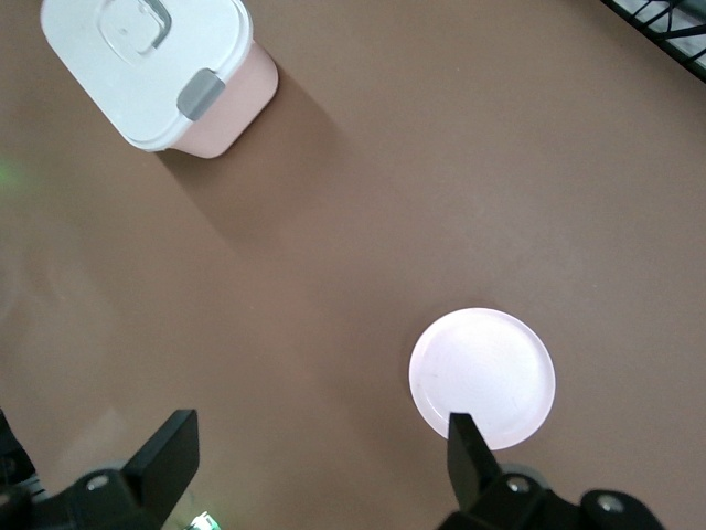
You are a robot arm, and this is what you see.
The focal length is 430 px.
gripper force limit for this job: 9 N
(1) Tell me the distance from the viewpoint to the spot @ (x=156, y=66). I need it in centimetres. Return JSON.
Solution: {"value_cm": 57.9}
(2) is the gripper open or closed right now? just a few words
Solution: it's open
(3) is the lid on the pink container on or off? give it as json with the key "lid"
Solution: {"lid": "on"}
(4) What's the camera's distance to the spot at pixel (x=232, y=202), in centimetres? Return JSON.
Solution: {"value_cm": 70.3}
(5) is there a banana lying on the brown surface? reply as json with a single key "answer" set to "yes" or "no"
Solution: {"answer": "no"}
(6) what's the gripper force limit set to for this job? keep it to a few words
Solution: 9 N
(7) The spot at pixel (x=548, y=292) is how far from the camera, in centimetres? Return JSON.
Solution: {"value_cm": 55.4}
